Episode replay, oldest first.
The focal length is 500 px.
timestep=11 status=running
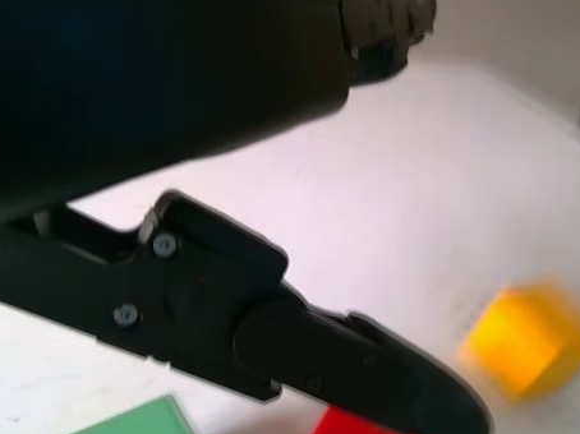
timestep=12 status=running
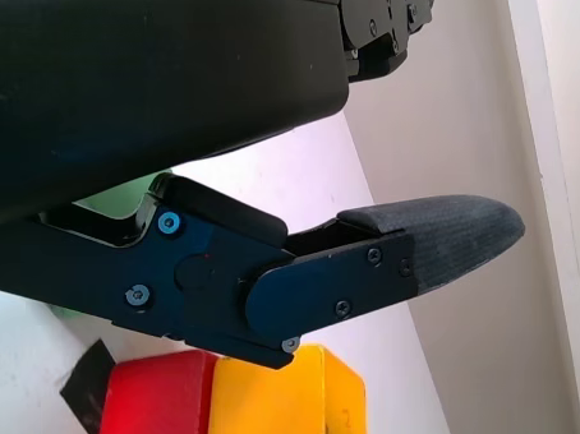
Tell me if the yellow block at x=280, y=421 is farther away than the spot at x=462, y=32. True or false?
false

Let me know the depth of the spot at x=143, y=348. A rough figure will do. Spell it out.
twenty-two centimetres

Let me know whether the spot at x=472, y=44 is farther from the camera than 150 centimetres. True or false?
false

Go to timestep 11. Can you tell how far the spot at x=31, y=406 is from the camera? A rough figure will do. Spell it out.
twenty-one centimetres

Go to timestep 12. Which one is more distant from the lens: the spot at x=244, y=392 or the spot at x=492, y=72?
the spot at x=492, y=72

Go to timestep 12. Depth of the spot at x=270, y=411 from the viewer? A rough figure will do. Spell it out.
eighteen centimetres

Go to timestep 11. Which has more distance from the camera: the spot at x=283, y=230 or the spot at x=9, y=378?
the spot at x=283, y=230

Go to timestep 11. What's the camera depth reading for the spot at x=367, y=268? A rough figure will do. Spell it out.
thirty-two centimetres

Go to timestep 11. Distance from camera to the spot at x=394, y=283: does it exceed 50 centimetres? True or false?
false

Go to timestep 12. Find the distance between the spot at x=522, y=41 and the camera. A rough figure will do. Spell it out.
fifty-six centimetres

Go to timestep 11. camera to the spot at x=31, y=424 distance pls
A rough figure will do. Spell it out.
twenty-one centimetres

